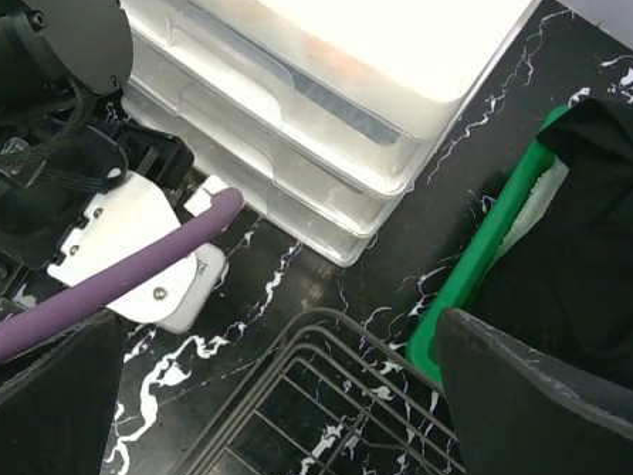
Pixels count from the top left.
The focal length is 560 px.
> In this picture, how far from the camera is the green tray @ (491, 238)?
Approx. 39.9 centimetres.
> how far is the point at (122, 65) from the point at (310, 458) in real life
Approx. 29.6 centimetres.
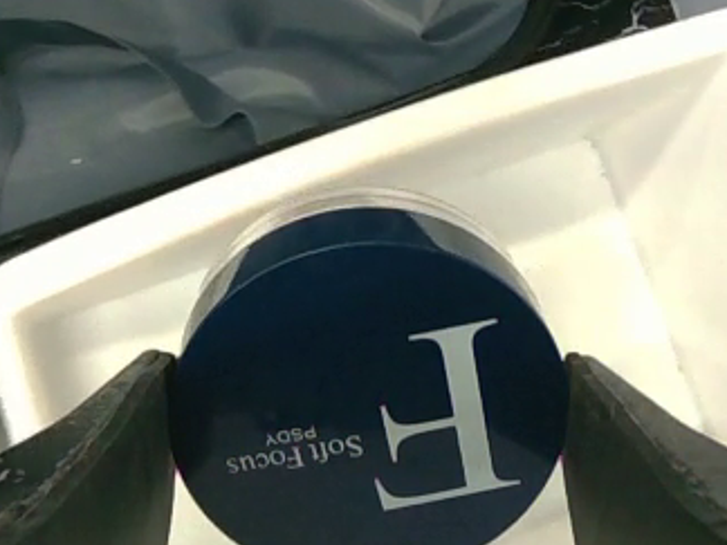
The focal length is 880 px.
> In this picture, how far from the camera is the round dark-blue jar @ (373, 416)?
Approx. 13.7 centimetres.
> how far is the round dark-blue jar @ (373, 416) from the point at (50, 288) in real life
Approx. 7.3 centimetres.
